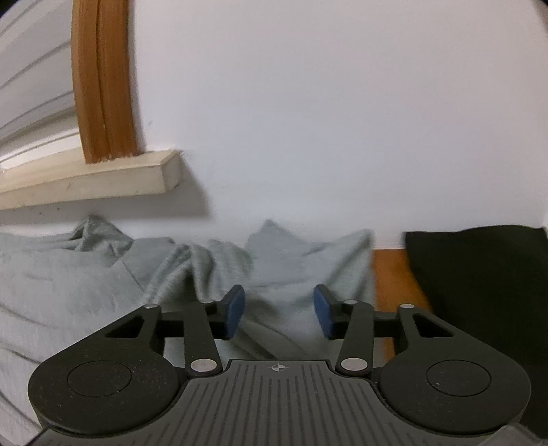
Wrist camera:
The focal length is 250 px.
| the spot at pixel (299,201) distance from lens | 24 cm |
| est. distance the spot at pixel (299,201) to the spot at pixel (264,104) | 9 cm |
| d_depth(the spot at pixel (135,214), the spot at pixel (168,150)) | 4 cm |
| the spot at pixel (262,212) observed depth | 25 cm |
